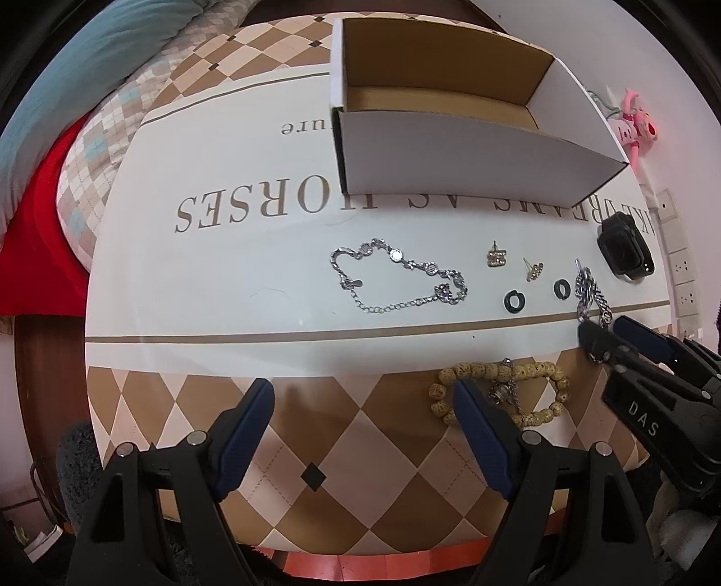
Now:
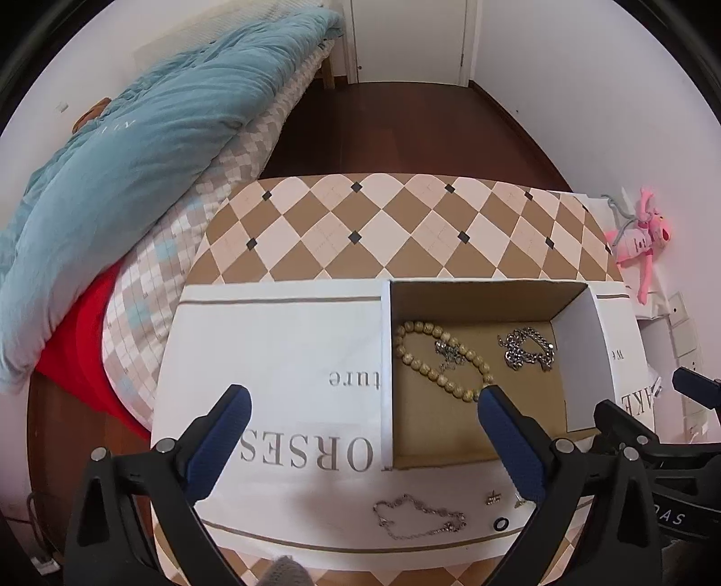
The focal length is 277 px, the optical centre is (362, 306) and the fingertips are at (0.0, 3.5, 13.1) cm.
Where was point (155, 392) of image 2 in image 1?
[102, 215]
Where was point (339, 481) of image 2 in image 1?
[287, 227]
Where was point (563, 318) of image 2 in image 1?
[538, 94]
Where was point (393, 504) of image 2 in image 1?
[359, 253]
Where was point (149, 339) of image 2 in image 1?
[104, 167]
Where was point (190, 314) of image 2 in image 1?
[150, 129]
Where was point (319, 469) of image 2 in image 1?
[262, 218]
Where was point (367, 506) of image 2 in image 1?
[324, 258]
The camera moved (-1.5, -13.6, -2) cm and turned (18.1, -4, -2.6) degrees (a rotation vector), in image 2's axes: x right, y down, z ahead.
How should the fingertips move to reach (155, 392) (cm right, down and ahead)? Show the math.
Same point in image 1: (102, 215)
Lens distortion: too large to triangulate
Depth by eye ≈ 23.1 cm
Right of the camera ≈ -22.9 cm
Down from the camera ≈ 9.5 cm
Offset = (right, down, depth) - fingertips = (-22.9, 9.5, 23.1) - (0.0, 3.5, 13.1) = (-22.9, 6.0, 10.0) cm
Is that point where the fingertips would close? no
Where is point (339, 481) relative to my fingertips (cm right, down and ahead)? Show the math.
Same point in image 1: (287, 227)
Lens distortion: too large to triangulate
Depth by eye ≈ 18.8 cm
Right of the camera ≈ -1.8 cm
Down from the camera ≈ 13.9 cm
Offset = (right, down, depth) - fingertips = (-1.8, 13.9, 18.8) - (0.0, 3.5, 13.1) = (-1.8, 10.4, 5.7) cm
Is that point where the fingertips would close? no
